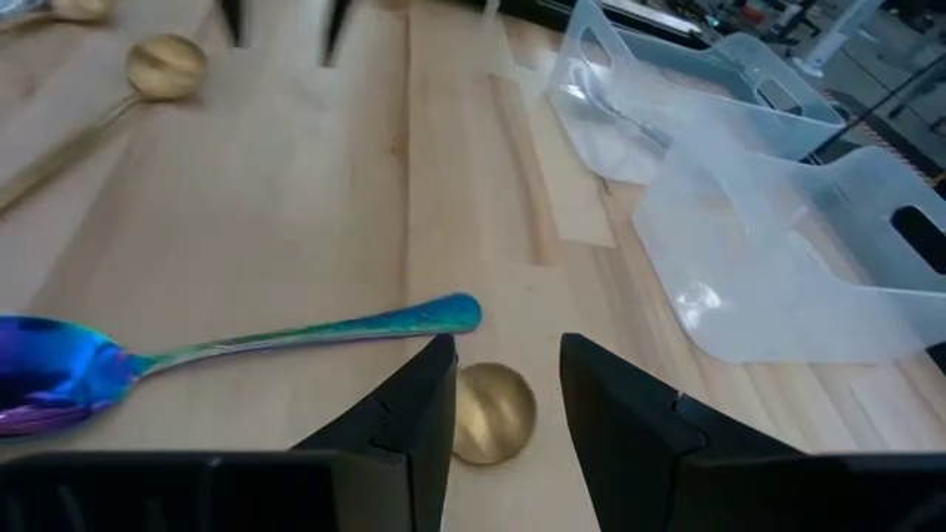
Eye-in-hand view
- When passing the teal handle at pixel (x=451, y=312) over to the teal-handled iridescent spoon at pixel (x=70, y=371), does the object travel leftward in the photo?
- Yes
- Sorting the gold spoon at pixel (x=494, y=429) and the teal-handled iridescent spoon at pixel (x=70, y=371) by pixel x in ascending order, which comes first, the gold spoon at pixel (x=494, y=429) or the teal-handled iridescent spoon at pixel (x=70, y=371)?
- The teal-handled iridescent spoon
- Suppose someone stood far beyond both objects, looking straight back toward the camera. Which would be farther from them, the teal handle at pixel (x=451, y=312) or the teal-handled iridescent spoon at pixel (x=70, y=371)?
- The teal-handled iridescent spoon
